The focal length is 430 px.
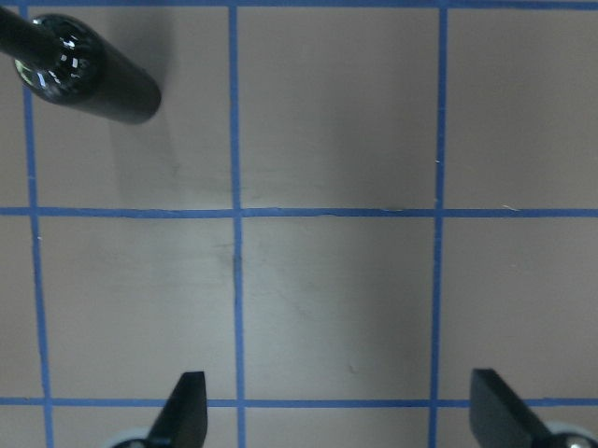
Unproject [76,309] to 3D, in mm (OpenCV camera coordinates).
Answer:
(-276, 105, 524)

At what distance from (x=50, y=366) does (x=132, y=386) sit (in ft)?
0.34

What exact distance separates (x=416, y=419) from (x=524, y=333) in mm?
171

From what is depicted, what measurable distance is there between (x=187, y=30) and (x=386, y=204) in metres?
0.30

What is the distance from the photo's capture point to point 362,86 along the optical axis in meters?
0.50

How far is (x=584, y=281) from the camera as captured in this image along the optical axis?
0.52 m

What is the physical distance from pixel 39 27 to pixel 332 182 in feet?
1.04

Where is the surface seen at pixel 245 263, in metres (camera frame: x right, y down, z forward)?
(-0.070, 0.049, 0.520)

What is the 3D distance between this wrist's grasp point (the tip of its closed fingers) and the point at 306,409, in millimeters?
416

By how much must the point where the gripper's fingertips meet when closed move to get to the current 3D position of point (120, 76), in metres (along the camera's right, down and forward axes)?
(-0.176, -0.191, 0.226)

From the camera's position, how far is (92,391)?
535 mm

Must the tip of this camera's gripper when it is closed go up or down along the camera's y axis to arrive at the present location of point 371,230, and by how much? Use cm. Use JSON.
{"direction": "up", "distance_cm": 5.0}

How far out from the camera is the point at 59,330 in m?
0.53

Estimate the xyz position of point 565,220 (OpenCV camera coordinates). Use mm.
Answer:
(315, -3, 517)

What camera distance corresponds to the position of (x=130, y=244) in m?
0.52

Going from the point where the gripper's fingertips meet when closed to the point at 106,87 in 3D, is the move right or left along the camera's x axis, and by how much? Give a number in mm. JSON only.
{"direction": "left", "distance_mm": 180}

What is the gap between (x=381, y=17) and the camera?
492mm

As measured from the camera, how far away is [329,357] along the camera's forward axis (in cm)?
53.2

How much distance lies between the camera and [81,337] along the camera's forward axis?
1.731ft

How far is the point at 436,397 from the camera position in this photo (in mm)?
538

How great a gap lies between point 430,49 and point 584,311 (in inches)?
14.48

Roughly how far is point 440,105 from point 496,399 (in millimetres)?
434
